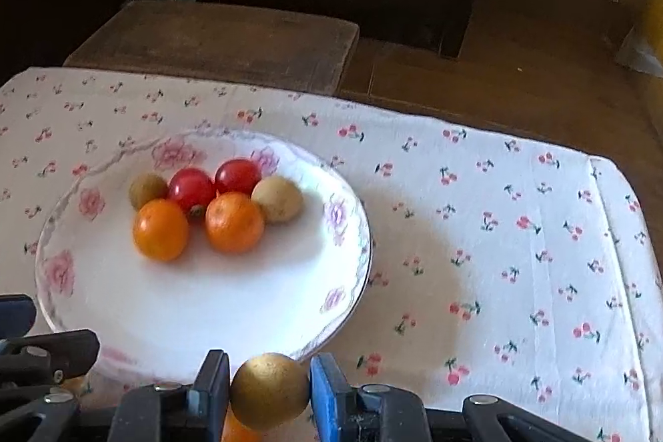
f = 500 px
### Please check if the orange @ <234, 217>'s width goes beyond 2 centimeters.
Yes.

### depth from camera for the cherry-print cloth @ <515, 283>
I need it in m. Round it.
About 0.28 meters.

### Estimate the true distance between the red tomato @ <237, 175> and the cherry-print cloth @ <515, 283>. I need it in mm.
About 187 millimeters.

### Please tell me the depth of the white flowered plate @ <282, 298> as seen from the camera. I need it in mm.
About 274 millimeters.

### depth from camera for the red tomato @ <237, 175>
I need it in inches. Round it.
About 12 inches.

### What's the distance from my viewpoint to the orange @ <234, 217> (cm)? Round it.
About 28 centimeters.

